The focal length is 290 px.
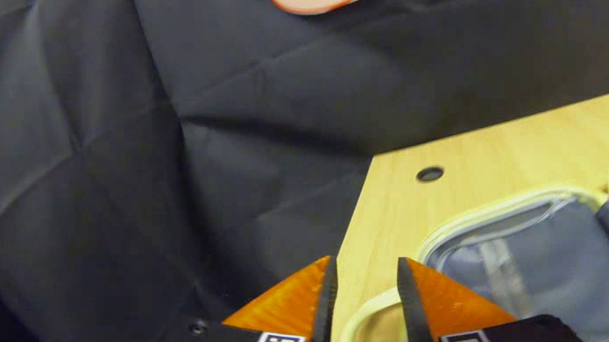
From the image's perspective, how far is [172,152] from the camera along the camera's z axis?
2.222ft

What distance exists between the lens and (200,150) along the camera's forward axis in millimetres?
702

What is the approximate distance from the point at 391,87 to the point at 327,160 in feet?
0.866

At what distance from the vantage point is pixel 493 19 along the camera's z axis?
1.219 ft

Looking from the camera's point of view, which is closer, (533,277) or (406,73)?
(533,277)

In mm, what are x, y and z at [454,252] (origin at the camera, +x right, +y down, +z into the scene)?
(165, 111, 279)

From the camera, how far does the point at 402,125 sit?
0.612 m

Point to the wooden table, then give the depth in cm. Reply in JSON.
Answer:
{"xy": [506, 143], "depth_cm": 46.7}

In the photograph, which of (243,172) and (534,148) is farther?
(243,172)

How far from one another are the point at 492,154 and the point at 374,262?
13.23 inches

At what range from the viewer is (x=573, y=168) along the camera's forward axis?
30.8 centimetres

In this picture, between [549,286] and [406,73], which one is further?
[406,73]

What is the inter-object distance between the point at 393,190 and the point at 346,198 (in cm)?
21.2

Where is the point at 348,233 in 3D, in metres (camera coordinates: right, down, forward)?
(0.072, 0.124, 0.474)

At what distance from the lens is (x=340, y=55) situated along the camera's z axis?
53.9 centimetres

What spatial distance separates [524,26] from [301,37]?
18.44 inches

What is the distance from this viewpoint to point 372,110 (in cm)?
60.4

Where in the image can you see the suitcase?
[593, 250]

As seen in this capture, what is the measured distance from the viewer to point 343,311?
0.319 metres
